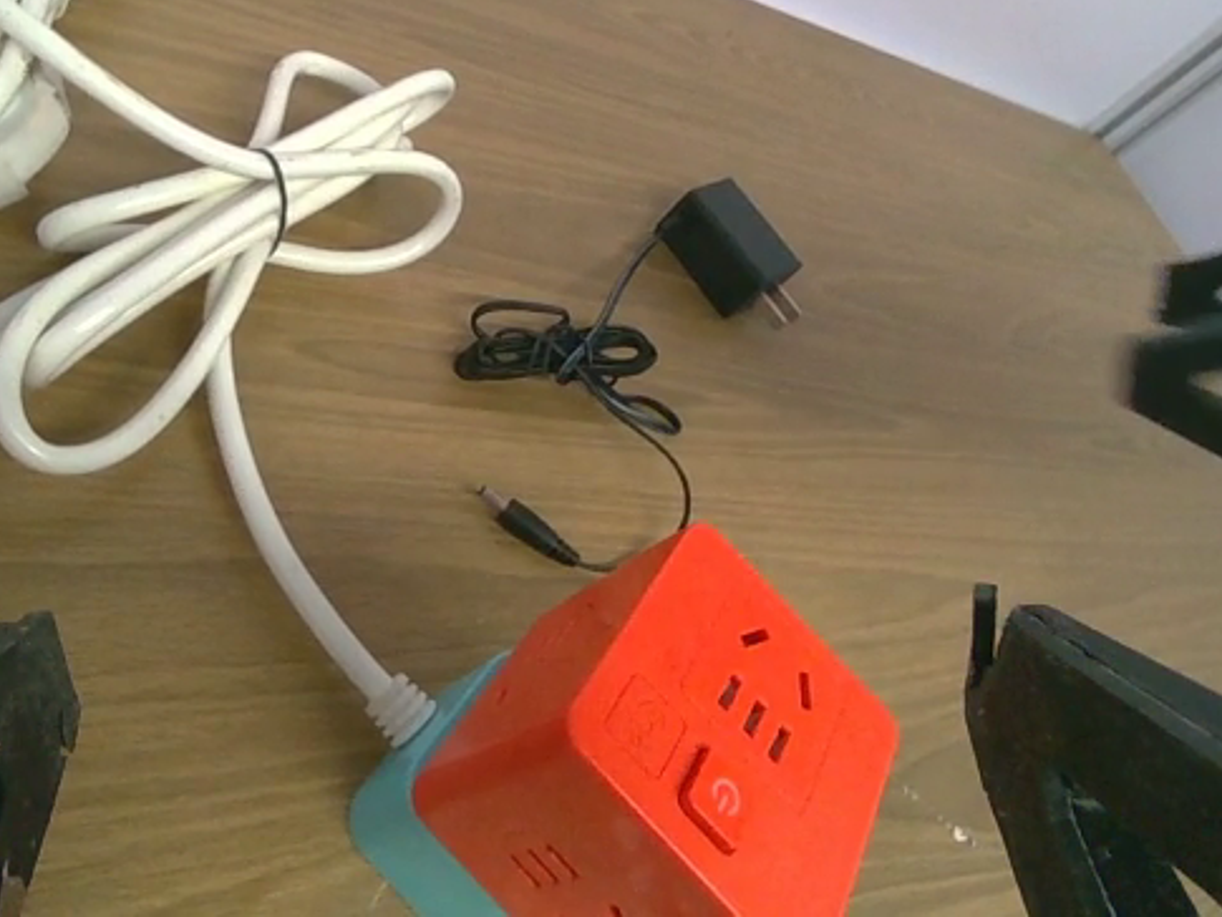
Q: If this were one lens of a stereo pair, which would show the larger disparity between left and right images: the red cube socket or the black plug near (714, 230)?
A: The red cube socket.
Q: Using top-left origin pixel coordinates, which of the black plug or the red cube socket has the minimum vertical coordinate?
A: The black plug.
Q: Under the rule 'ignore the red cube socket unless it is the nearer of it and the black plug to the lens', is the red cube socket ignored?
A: No.
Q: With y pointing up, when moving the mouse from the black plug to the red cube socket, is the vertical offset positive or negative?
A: Negative.
